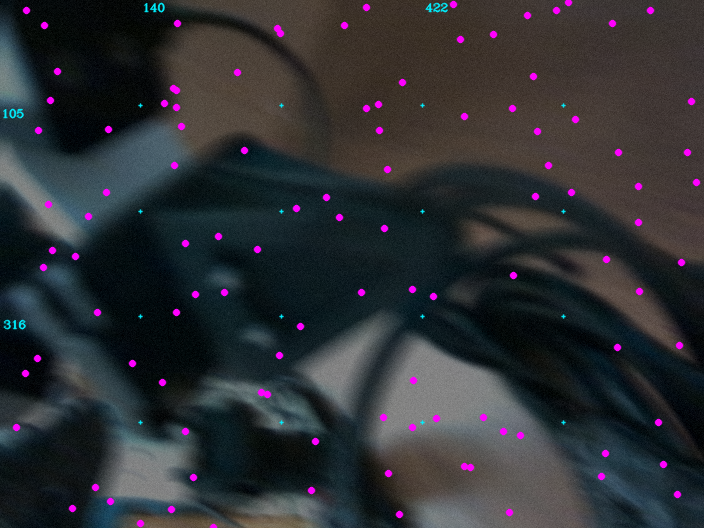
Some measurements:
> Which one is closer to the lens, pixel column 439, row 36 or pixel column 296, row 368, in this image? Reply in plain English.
In the comparison between pixel column 439, row 36 and pixel column 296, row 368, the closer to the camera is pixel column 296, row 368.
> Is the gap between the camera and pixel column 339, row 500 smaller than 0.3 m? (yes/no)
no
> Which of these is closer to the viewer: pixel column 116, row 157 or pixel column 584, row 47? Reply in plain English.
Depth-wise, of pixel column 116, row 157 and pixel column 584, row 47, the nearer is pixel column 116, row 157.
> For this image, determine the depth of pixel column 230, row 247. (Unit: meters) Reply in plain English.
Pixel column 230, row 247 has a depth from the camera of 0.13 m.
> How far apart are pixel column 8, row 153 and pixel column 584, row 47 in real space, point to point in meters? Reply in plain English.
In the real scene, pixel column 8, row 153 and pixel column 584, row 47 are separated by 0.44 m, point to point.
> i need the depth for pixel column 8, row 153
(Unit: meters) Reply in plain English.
The depth at pixel column 8, row 153 is 0.12 m.
